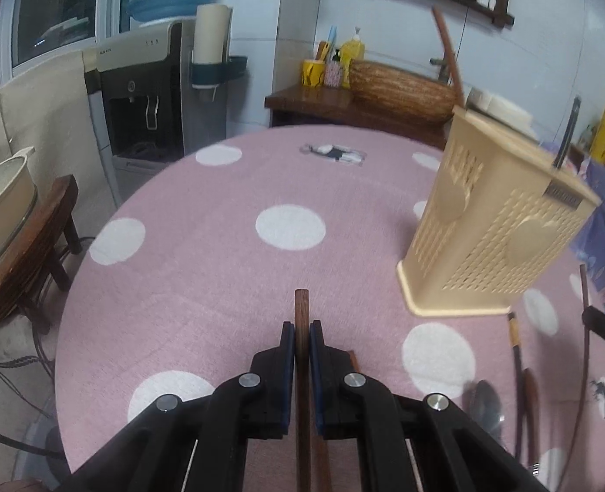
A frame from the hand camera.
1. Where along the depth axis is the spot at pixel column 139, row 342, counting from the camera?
16.1 cm
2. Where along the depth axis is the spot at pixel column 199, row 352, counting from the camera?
16.5 cm
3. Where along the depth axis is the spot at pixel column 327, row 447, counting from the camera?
12.7 cm
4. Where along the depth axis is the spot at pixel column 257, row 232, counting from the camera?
25.9 cm
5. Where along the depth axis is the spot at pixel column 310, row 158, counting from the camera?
39.3 cm
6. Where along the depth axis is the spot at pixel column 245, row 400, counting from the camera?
6.5 cm
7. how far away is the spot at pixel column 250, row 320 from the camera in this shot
18.9 cm
